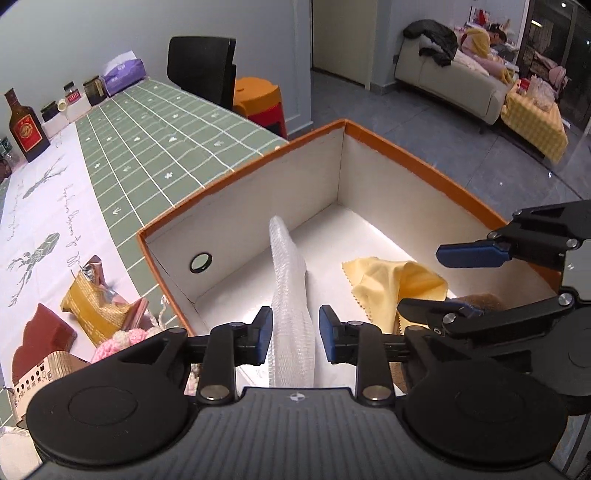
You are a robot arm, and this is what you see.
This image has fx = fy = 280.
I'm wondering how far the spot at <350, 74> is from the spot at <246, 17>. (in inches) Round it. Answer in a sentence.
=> The vector from the spot at <246, 17> to the spot at <350, 74> has a length of 64 in.
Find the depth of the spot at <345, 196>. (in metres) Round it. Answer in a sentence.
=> In camera coordinates, the spot at <345, 196> has a depth of 0.32 m.
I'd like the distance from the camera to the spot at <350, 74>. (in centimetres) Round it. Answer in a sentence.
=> The spot at <350, 74> has a depth from the camera of 219 cm.
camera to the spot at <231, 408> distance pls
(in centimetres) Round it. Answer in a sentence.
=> Measured from the camera, the spot at <231, 408> is 5 cm away.
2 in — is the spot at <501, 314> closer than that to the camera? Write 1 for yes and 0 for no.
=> 0
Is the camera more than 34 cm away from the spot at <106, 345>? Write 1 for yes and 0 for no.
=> 0
